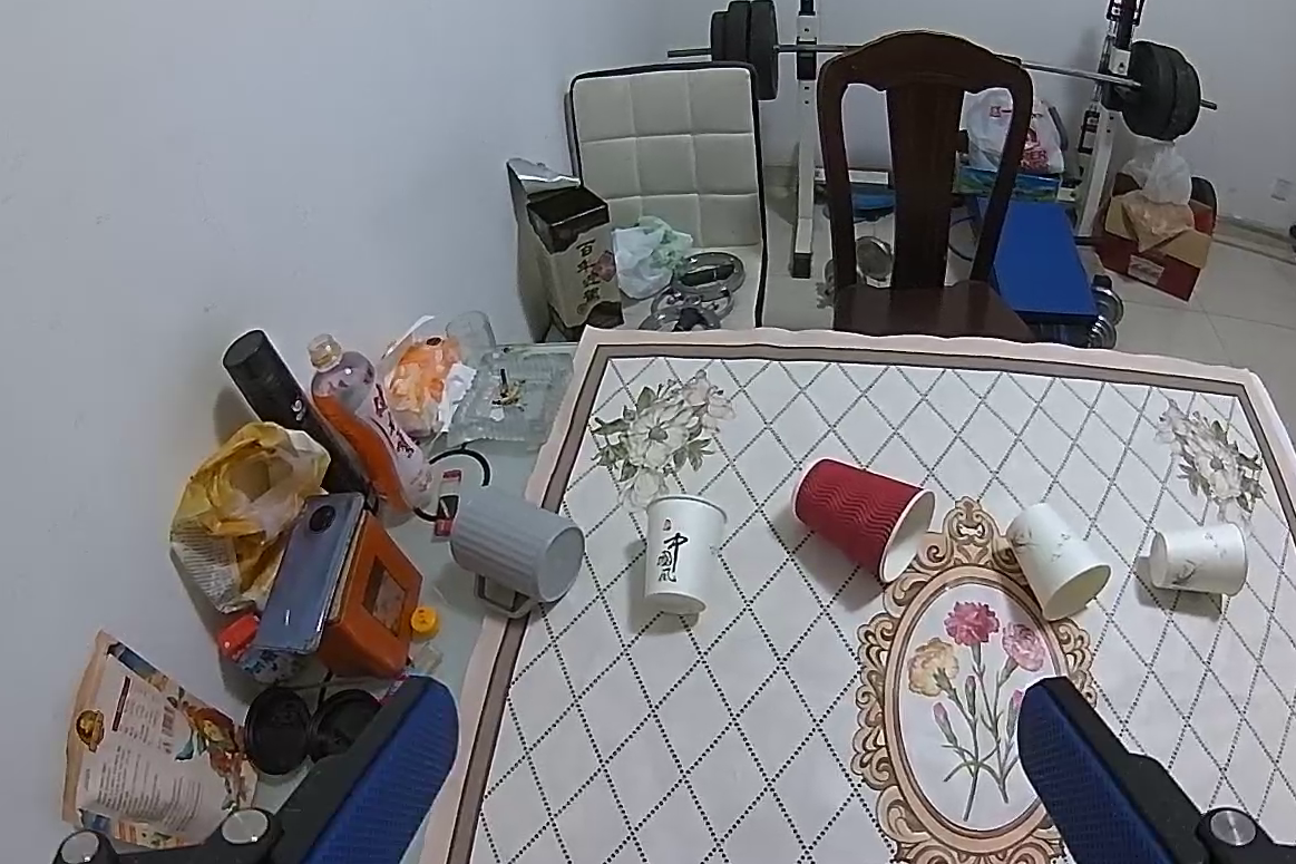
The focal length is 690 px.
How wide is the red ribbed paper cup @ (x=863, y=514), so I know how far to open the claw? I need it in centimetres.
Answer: about 7.7 centimetres
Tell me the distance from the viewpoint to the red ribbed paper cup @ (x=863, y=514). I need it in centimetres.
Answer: about 57.8 centimetres
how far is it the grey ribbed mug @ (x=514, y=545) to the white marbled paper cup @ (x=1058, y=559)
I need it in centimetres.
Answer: about 47.5 centimetres
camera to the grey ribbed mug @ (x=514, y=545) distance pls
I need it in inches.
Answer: about 22.8 inches
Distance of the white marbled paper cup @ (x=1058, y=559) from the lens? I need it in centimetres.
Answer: about 54.4 centimetres
